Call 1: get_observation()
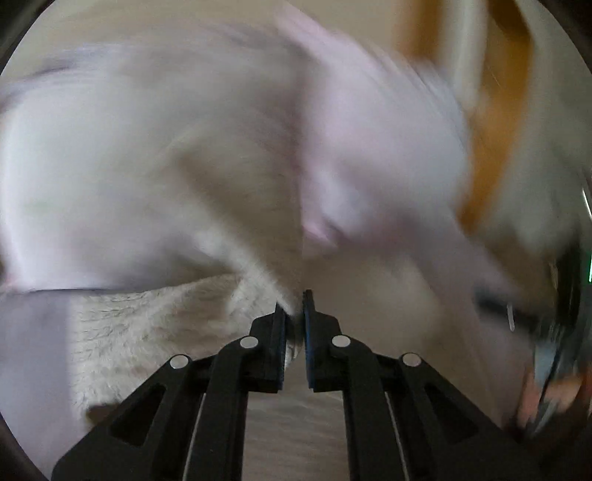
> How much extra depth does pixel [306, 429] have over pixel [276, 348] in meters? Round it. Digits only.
0.07
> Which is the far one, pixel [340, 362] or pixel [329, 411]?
pixel [329, 411]
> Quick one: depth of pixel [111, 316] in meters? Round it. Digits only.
0.19
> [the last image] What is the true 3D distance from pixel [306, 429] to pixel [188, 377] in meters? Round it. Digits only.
0.15
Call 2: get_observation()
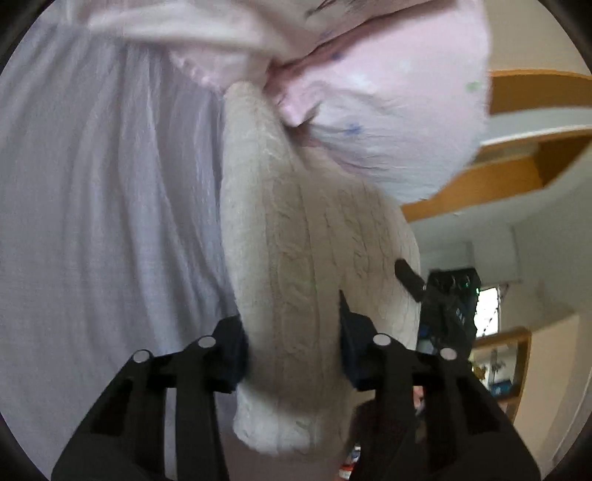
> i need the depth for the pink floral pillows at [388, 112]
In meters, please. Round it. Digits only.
0.23
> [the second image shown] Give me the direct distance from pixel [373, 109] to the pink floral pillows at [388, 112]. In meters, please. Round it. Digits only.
0.02
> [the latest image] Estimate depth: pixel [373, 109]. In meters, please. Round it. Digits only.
0.23
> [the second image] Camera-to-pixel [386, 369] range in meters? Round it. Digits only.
0.06
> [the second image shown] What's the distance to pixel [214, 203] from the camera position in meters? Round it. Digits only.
0.16
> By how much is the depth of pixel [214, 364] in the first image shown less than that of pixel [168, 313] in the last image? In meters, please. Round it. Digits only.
0.05
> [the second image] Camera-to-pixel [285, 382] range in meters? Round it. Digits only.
0.09
